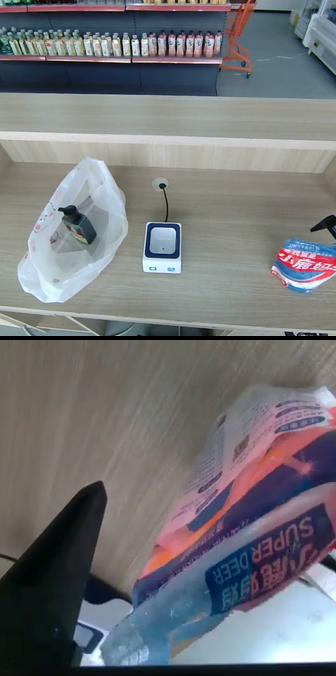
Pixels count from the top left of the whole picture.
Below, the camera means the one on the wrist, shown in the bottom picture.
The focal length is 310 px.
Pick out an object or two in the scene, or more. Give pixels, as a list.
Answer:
- pouch (265,527)

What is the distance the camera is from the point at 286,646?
153.2cm

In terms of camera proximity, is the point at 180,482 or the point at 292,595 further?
the point at 292,595

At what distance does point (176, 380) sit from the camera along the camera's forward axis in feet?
0.768

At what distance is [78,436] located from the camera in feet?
0.980

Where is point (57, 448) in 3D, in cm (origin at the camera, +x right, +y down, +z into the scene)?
(-11.0, -6.0, 31.8)

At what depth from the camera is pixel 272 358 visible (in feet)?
0.659

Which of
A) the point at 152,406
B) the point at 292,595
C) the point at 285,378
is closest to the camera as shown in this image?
the point at 285,378

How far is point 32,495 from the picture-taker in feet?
1.223

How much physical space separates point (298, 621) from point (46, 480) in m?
1.425

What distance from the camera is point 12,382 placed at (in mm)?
293

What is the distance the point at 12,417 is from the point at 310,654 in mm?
1691

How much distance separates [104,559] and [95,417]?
0.185m

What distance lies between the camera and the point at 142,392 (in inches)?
9.83

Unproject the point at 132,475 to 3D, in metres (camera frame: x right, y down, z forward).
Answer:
(-0.034, -0.032, 0.301)

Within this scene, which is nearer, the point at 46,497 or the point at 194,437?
the point at 194,437

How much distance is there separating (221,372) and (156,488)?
0.123 meters

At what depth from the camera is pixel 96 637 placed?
1.276ft
